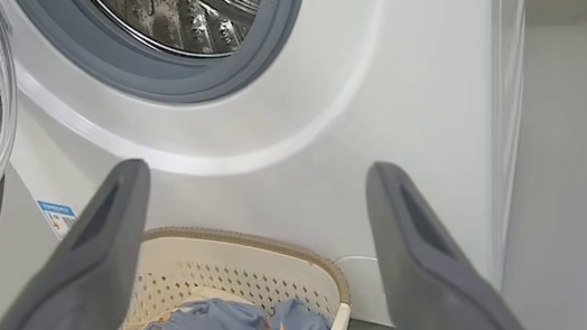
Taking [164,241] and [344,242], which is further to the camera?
[164,241]

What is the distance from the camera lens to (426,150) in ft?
1.50

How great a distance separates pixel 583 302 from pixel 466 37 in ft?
1.31

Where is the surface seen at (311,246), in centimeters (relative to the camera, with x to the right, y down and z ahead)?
(1.7, 8.4, 58.4)

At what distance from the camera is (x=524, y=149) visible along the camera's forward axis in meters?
0.85

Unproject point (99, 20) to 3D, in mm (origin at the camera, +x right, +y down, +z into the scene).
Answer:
(-217, -161, 589)

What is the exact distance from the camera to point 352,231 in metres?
0.55

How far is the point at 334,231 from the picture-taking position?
559mm

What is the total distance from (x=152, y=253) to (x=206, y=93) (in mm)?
228

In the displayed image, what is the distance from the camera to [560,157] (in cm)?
82.9

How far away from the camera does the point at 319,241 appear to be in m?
0.57

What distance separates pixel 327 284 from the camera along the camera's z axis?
1.870 ft

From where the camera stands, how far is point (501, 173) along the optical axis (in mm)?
503

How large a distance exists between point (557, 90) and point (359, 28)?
26.14 inches

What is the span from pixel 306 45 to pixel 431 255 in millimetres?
390

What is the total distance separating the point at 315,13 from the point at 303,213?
0.21 metres

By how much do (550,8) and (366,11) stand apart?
0.84 metres

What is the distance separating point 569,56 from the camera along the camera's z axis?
3.402 ft

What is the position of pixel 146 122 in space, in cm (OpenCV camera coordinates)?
(-16.0, -4.7, 58.4)
